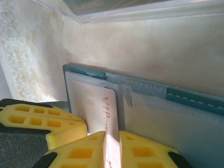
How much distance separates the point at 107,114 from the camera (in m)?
0.09

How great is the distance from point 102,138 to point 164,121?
35 mm

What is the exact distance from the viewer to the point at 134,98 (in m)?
0.08

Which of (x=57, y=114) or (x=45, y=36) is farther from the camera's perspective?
(x=45, y=36)

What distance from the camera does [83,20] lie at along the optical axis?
0.313 feet

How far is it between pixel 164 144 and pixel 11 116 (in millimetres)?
100

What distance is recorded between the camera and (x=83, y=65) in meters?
0.11

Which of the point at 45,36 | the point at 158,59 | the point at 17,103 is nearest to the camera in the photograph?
the point at 158,59

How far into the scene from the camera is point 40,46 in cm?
16.3

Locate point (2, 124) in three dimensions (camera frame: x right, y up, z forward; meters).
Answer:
(-0.067, -0.023, 0.083)

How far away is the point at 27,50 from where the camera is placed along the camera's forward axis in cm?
20.6

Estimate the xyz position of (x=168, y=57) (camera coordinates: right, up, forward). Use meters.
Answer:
(0.025, 0.013, 0.062)

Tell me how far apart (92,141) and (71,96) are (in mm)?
63

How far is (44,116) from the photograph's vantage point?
0.11m

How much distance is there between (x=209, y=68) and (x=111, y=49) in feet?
0.17

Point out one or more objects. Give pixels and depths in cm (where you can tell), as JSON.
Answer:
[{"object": "dark card", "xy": [94, 5], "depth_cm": 7.6}, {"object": "clear plastic square tray", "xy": [140, 14]}]

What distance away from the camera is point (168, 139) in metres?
0.07

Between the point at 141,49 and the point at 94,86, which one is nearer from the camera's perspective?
the point at 141,49
